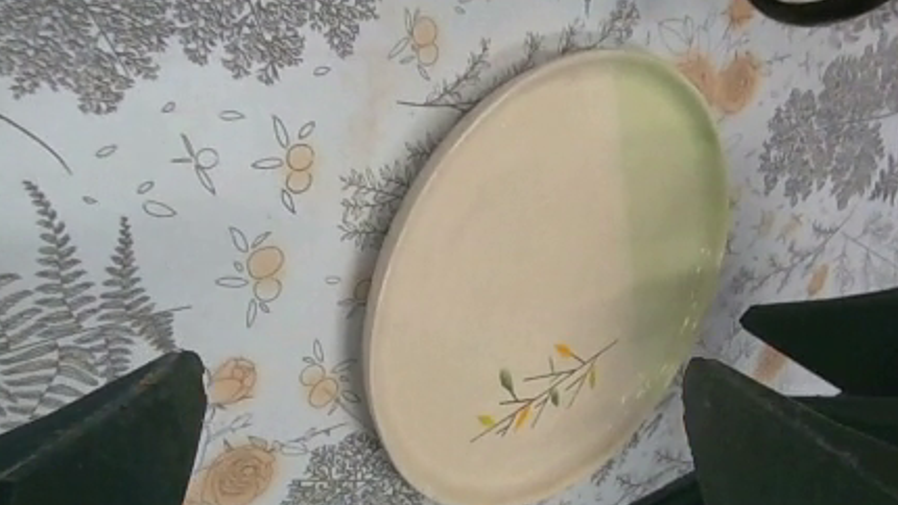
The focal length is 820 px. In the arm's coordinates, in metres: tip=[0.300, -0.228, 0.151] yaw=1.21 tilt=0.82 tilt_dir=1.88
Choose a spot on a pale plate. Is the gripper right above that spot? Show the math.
Pale plate: at (541, 291)
Spot straight below the gripper: (162, 202)
Error right in the image: about 0.156 m
Error up in the image: about -0.070 m
Image right, in the arm's axes = (cos(yaw), sin(yaw)) = (cos(1.21), sin(1.21)) = (0.353, 0.936)
Image up, in the arm's axes = (-sin(yaw), cos(yaw)) = (-0.936, 0.353)
Move = error right * image right + error up * image up = 0.156 * (0.353, 0.936) + (-0.070) * (-0.936, 0.353) = (0.121, 0.121) m
Goal = tip + move = (0.300, -0.228) + (0.121, 0.121) = (0.421, -0.107) m
Distance to move = sqrt(0.121^2 + 0.121^2) = 0.171 m
Lined up (within 0.02 m)? 0.171 >= 0.02, so no
